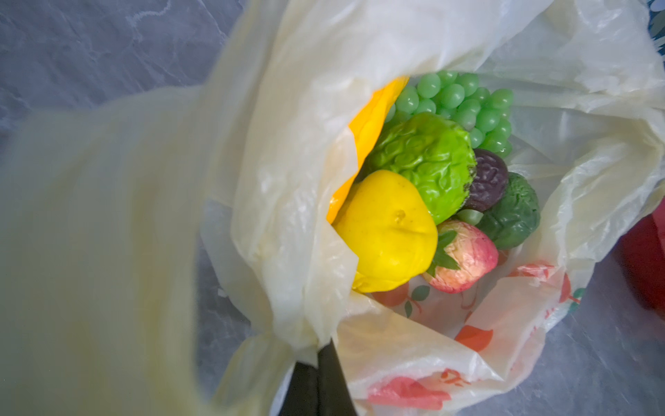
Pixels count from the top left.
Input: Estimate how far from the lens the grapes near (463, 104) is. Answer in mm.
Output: 195
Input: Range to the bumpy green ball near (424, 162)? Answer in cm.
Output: 13.9
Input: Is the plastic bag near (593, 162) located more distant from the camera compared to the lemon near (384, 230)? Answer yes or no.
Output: yes
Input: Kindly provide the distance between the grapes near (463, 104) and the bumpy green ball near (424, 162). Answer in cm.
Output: 9.9
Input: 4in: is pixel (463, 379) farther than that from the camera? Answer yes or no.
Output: yes
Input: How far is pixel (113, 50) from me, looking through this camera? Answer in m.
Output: 0.142
